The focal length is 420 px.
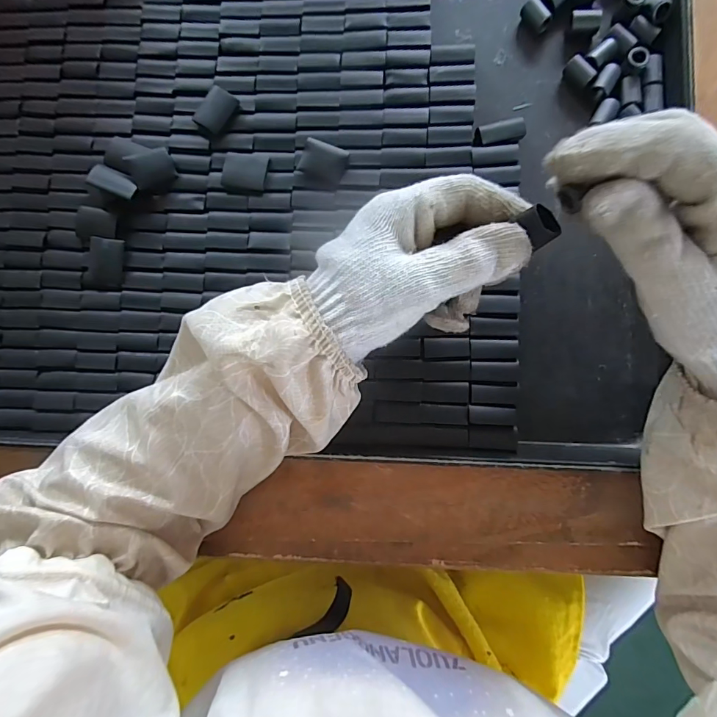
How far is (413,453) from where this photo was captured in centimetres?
29.0

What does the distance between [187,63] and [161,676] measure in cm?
40.5

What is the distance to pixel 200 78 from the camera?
321 mm

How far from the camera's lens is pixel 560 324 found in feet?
0.972

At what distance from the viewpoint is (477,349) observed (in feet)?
0.941

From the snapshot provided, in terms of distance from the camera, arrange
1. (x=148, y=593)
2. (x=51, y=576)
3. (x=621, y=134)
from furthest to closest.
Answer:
(x=148, y=593)
(x=51, y=576)
(x=621, y=134)

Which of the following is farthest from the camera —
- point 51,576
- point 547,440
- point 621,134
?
point 547,440

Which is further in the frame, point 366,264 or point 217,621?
point 217,621

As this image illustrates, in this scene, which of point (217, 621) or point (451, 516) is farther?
point (217, 621)

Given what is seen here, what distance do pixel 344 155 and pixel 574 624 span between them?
1.530 ft

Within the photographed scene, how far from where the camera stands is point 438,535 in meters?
0.300

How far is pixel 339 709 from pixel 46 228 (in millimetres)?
370

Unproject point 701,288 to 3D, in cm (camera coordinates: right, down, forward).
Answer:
(13.8, -2.8, 17.1)

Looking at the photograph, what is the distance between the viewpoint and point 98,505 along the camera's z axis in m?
0.228

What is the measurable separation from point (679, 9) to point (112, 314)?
0.450m

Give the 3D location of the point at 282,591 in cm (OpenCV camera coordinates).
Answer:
(-7.4, 22.8, 41.6)

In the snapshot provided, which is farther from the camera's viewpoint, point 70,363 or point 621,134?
point 70,363

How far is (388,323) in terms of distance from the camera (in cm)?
21.1

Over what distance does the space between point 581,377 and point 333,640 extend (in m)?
0.235

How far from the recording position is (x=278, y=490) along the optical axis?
0.314 m

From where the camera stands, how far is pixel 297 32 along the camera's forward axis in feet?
1.042

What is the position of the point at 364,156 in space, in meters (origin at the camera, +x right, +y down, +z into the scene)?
(0.004, -0.144, 0.303)

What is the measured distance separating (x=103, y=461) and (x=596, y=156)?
286 mm
